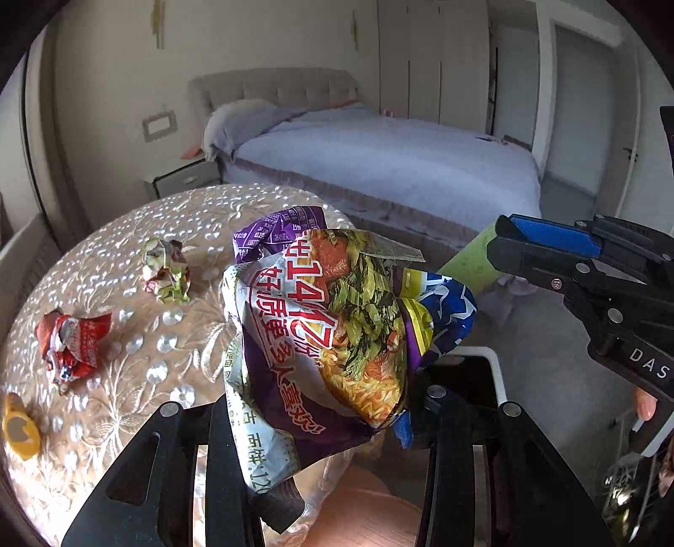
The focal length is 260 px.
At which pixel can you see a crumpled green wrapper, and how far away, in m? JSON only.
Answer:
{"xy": [167, 269], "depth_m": 0.224}

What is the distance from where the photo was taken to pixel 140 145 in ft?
3.934

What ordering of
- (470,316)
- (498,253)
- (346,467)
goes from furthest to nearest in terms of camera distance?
(346,467)
(498,253)
(470,316)

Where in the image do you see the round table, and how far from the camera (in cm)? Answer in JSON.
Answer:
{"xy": [127, 379], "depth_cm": 16.3}

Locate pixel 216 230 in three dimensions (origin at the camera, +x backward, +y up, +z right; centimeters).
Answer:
(-35.6, 7.8, -18.5)

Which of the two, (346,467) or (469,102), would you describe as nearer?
(346,467)

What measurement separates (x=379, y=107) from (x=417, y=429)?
3.814 metres

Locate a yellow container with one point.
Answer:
(19, 425)

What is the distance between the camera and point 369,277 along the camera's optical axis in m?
0.075

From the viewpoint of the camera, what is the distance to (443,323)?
8.1 cm

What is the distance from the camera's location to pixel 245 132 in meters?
1.334

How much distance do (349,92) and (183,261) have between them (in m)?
2.944

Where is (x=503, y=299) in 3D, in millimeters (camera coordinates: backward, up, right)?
(-735, -58, 543)

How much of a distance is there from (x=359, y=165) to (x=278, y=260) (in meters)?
0.916

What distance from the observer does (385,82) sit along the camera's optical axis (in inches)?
105.80

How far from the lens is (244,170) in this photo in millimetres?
1339

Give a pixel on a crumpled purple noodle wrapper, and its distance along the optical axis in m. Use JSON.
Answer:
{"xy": [320, 328], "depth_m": 0.064}

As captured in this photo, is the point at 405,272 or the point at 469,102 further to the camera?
the point at 469,102

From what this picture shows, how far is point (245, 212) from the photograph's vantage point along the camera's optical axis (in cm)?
39.7

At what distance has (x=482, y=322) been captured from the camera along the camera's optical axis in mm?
858

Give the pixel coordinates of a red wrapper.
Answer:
[72, 345]

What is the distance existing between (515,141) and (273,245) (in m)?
4.187
